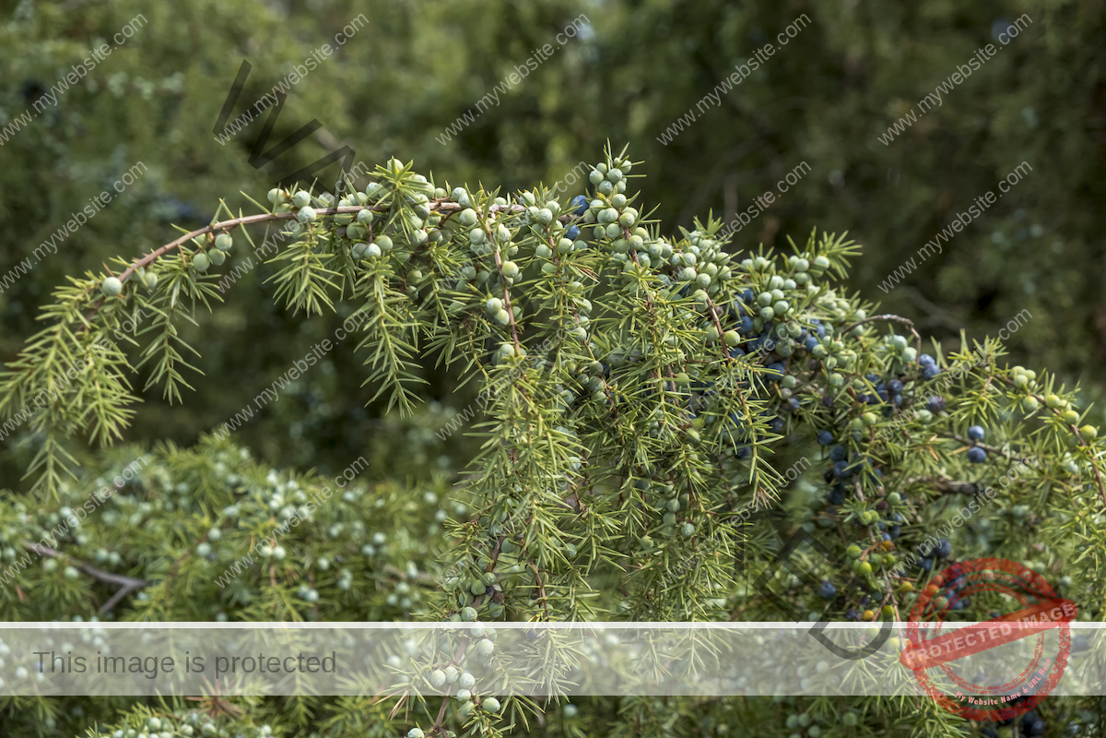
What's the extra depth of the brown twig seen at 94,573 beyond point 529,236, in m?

~0.154 m

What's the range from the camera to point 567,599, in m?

~0.409 m

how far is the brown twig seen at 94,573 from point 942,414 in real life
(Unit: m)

~0.478 m

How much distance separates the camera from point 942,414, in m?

~0.469 m

